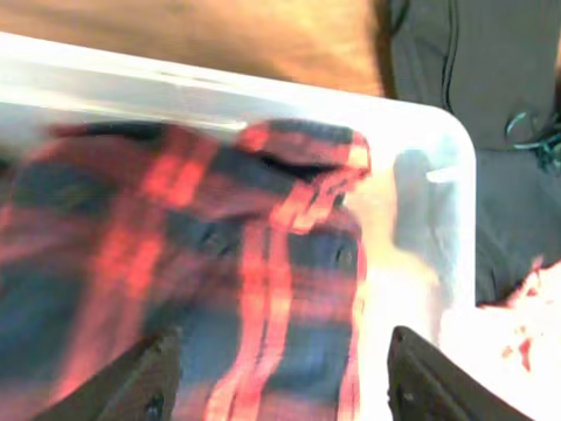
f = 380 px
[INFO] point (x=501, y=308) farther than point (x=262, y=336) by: 6.0 inches
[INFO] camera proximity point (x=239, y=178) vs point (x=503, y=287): point (x=239, y=178)
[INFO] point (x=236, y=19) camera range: 12.3 inches
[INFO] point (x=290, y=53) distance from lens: 12.8 inches
